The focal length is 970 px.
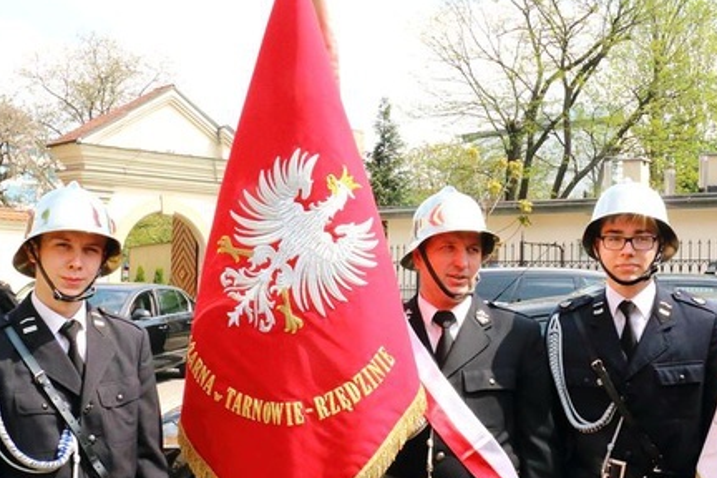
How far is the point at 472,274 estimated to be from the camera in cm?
334

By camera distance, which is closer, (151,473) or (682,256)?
(151,473)

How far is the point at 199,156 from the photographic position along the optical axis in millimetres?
22983

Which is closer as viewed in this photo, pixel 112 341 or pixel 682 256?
pixel 112 341

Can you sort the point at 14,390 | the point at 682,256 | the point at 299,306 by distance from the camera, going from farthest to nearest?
the point at 682,256 > the point at 299,306 > the point at 14,390

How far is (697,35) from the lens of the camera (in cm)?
3234

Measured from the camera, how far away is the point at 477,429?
10.4ft

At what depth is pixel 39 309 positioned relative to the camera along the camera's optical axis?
118 inches

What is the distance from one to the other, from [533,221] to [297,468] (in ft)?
83.5

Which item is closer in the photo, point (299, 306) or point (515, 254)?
point (299, 306)

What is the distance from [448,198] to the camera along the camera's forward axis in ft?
11.0

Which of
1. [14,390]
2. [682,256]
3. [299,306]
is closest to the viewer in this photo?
[14,390]

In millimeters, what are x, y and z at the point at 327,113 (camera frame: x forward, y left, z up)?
(3530, 110, 455)

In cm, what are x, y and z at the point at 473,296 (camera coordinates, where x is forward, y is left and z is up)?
(344, -41, -20)

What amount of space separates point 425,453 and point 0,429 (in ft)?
4.38

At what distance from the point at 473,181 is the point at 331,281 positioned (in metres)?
31.0

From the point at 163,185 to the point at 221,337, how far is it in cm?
1892

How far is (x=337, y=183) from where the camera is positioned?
3.50 m

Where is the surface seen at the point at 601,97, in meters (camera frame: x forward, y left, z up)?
(34.03, -8.63, 5.04)

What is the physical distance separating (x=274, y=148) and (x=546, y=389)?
1.30m

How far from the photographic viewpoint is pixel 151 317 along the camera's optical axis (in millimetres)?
15101

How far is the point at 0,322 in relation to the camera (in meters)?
2.99

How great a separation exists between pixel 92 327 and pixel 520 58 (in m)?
32.9
